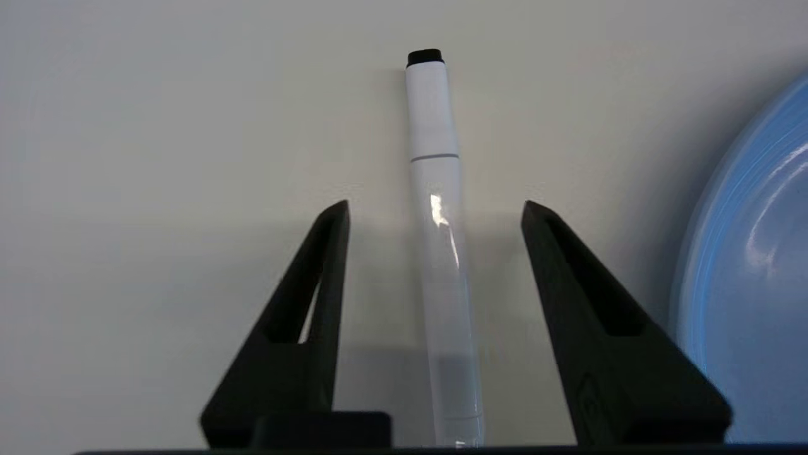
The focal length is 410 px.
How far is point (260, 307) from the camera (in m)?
0.144
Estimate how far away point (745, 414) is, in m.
0.128
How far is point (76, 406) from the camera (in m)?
0.143
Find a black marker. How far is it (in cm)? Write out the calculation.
Location: (442, 253)
Endpoints: (421, 250), (465, 246)
Size in pixels = sqrt((465 - 421)^2 + (250 - 246)^2) = 44 px
Actual size ≈ 1.4 cm
Depth = focal length * actual size / size in pixels = 410 * 1.4 / 44 = 13.0 cm
